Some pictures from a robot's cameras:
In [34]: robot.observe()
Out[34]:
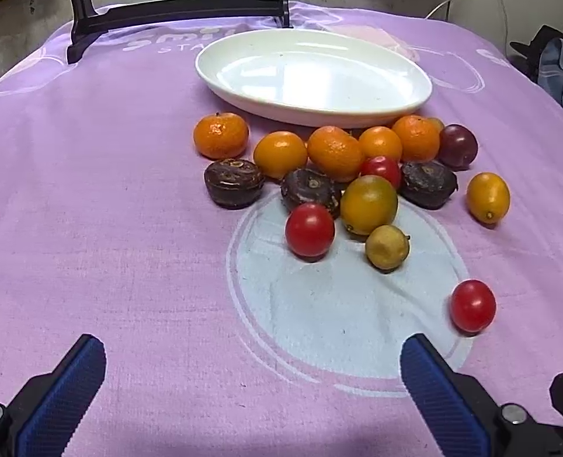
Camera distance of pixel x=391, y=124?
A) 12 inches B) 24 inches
A
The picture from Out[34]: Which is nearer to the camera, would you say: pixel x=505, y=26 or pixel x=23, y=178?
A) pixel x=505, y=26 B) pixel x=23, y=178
B
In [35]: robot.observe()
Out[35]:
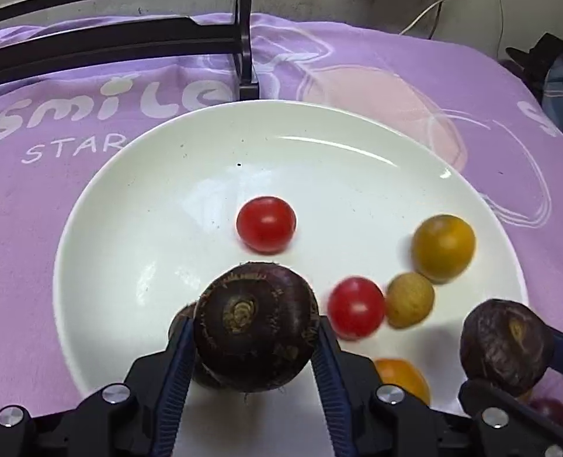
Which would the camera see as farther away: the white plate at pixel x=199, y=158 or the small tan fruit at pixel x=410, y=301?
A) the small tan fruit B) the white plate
B
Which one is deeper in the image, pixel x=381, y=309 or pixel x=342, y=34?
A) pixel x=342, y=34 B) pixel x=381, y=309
A
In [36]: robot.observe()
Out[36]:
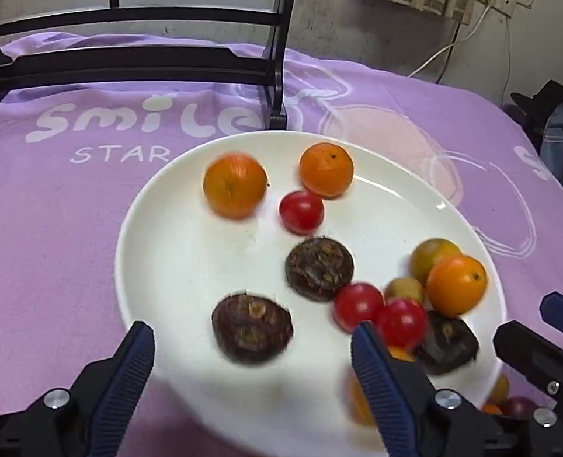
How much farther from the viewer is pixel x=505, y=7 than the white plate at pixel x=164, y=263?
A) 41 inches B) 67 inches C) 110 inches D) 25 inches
D
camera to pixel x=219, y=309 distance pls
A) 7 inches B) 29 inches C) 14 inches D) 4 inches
A
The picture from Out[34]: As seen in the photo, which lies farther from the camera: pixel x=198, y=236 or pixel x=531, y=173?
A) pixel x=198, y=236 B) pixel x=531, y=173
B
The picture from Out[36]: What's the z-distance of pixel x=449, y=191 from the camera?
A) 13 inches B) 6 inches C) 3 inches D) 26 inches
A
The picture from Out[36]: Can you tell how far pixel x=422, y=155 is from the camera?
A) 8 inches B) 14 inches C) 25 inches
B
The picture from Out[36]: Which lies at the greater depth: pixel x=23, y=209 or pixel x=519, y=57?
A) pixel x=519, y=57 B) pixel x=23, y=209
A
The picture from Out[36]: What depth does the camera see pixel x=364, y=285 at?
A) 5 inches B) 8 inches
B
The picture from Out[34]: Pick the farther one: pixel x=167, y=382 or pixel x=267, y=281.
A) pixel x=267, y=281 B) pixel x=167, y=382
A
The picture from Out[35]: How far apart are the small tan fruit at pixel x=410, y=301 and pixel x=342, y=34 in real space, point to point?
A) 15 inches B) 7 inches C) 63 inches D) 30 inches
A
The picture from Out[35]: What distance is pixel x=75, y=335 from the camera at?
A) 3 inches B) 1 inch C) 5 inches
C
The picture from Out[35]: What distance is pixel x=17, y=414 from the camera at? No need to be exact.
2 inches
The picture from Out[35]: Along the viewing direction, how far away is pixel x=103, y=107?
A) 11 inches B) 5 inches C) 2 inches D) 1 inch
A
